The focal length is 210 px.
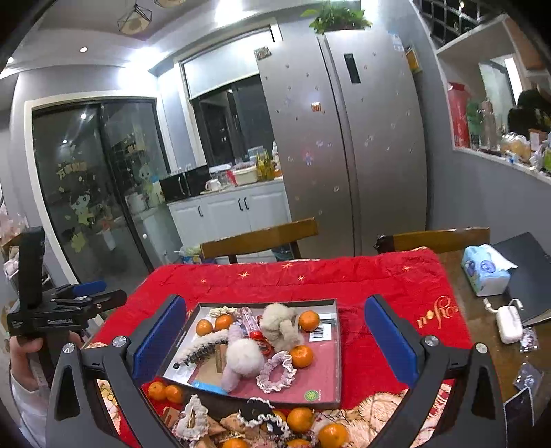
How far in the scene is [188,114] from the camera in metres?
1.939

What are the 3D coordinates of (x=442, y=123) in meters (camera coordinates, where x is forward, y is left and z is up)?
(0.737, -0.878, 0.580)

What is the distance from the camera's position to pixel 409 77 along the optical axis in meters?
0.770

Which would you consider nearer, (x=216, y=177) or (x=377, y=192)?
(x=377, y=192)

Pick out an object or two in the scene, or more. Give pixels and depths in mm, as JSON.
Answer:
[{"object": "black scrunchie", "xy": [257, 412], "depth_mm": 198}]

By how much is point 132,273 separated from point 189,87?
2.082m

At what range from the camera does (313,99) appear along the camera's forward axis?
3.268 ft

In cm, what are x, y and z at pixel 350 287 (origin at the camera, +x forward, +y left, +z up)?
(45.9, -17.5, -12.4)

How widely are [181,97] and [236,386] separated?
256.3cm

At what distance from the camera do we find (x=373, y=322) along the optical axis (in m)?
0.094

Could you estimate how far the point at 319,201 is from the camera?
126.3 cm

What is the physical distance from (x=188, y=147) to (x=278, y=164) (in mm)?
1134

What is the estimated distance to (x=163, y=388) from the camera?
0.266m

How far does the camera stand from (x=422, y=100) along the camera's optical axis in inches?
33.24

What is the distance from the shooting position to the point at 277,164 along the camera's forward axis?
70.17 inches

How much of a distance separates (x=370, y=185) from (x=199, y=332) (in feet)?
3.748

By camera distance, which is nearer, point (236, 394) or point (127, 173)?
point (236, 394)

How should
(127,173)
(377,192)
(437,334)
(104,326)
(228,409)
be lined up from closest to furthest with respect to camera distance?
(228,409) → (437,334) → (104,326) → (377,192) → (127,173)
